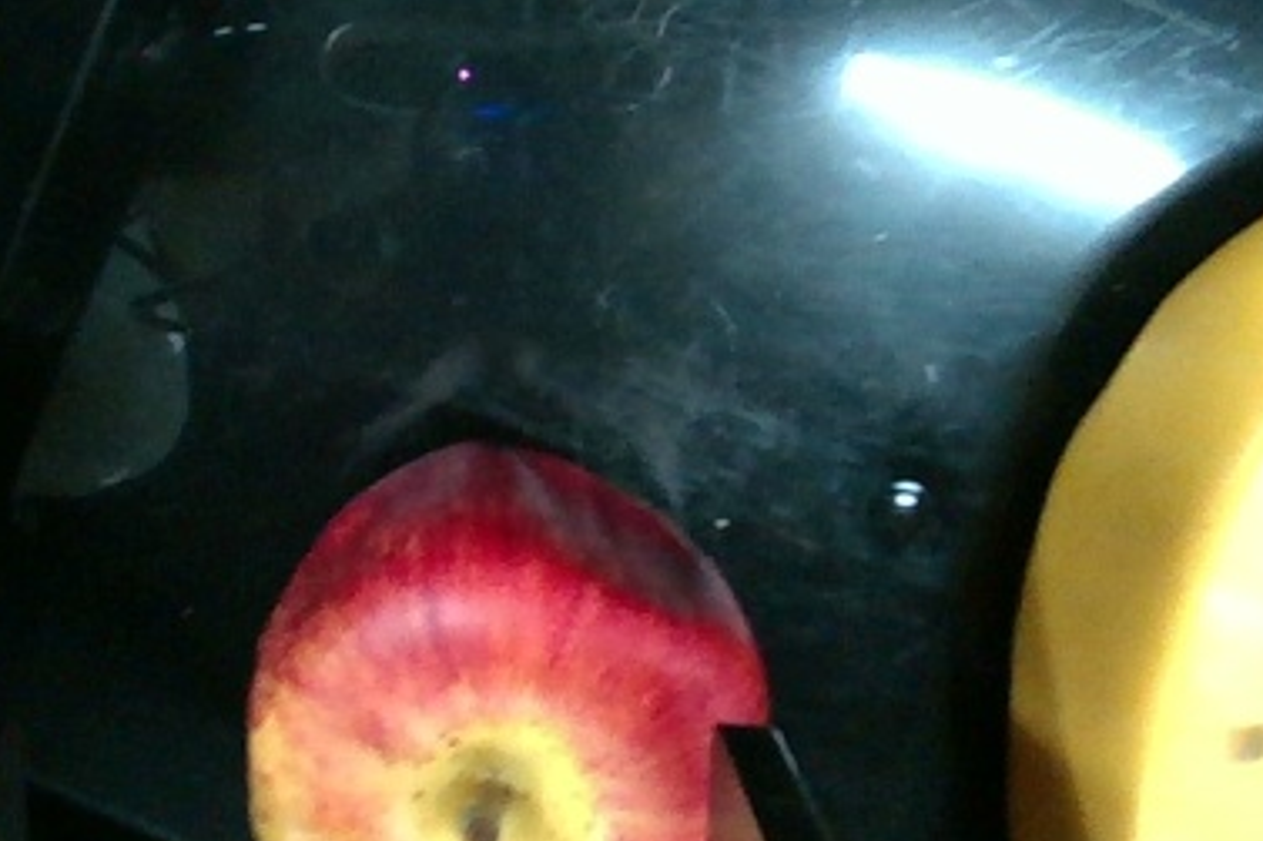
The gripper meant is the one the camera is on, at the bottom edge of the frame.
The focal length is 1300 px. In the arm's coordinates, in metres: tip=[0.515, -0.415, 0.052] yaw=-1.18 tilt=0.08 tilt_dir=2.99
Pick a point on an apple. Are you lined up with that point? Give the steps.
Apple: pixel (484, 745)
Spot straight below the gripper: (364, 810)
Gap right in the image: about 0.016 m
Gap up in the image: about 0.015 m
Image right, in the arm's axes = (cos(yaw), sin(yaw)) = (cos(-1.18), sin(-1.18)) = (0.381, -0.925)
Image up, in the arm's axes = (-sin(yaw), cos(yaw)) = (0.925, 0.381)
Move = gap right * image right + gap up * image up = 0.016 * (0.381, -0.925) + 0.015 * (0.925, 0.381) = (0.020, -0.009) m
New position = tip + move = (0.515, -0.415) + (0.020, -0.009) = (0.535, -0.424) m
Distance to move = sqrt(0.020^2 + (-0.009)^2) = 0.022 m
Lined up (within 0.02 m)? 0.022 >= 0.02, so no
